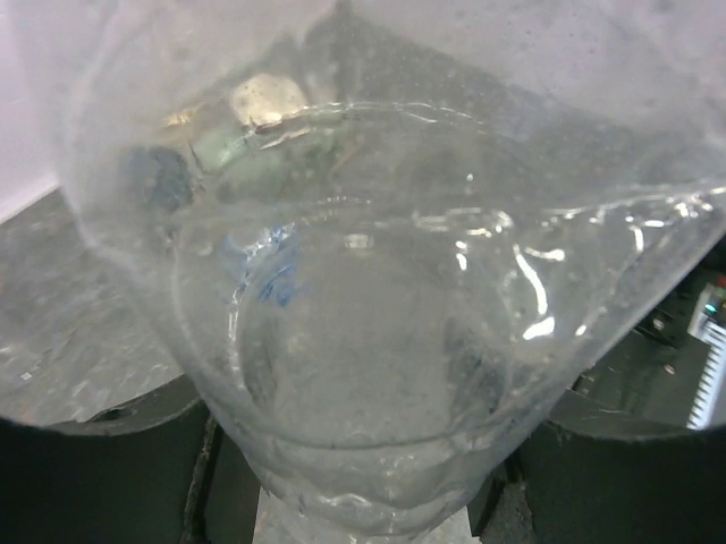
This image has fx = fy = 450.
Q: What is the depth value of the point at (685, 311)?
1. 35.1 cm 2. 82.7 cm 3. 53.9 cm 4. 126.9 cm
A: 3
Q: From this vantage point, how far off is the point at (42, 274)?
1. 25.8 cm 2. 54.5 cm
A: 2
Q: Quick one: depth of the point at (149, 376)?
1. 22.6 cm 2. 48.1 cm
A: 2
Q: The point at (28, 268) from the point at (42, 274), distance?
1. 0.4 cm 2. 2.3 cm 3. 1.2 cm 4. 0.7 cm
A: 2
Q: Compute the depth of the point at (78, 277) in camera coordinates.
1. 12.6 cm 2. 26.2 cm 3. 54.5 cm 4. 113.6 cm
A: 3
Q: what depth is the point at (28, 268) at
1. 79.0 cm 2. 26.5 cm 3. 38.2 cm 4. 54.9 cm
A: 4
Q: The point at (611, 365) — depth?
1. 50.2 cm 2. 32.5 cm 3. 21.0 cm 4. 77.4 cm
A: 1
